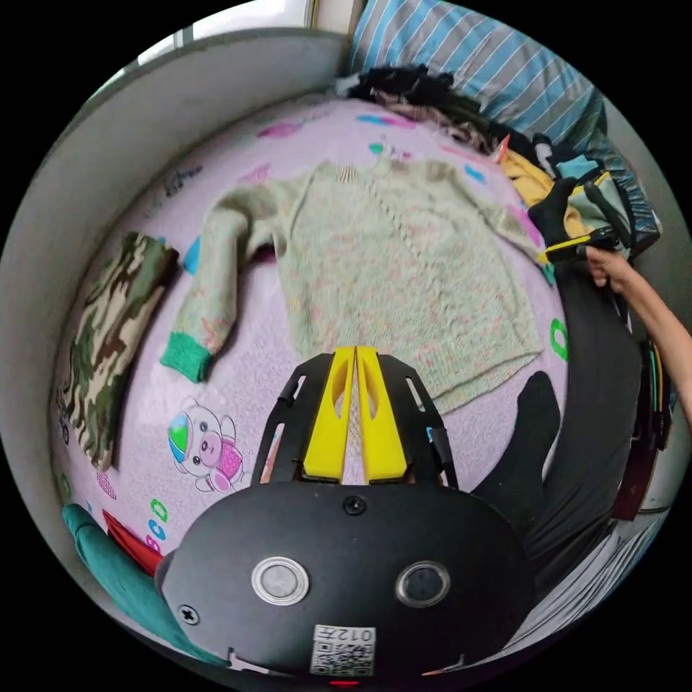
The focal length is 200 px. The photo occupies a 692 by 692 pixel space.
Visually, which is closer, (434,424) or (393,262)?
(434,424)

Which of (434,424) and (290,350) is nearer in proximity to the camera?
(434,424)

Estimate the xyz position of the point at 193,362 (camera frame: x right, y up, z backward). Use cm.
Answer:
(-20.5, -1.6, -21.7)

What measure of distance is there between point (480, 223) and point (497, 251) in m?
0.08

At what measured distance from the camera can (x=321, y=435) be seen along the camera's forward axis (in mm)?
72

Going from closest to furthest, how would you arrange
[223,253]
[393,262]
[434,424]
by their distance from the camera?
[434,424] < [223,253] < [393,262]

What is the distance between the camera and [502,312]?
0.28 meters

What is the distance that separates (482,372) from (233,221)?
1.392 feet

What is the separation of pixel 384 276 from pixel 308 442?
0.25m

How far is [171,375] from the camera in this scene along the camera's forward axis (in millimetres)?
223

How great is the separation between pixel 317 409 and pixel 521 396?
34.9 centimetres

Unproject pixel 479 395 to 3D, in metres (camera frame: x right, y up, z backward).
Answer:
(0.187, -0.065, -0.256)

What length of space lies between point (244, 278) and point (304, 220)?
5.10 inches

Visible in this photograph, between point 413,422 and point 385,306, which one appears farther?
point 385,306

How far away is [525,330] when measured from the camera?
280mm

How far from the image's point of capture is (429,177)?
1.116 feet

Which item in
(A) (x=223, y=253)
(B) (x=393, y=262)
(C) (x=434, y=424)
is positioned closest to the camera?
(C) (x=434, y=424)

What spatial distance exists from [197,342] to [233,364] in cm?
5.9

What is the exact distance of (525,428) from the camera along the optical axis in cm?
23.3

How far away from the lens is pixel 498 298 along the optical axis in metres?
0.28

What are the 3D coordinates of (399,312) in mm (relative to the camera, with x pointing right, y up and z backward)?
(65, 51, -262)

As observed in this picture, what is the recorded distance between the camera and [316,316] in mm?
251

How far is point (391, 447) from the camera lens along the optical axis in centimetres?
6.9
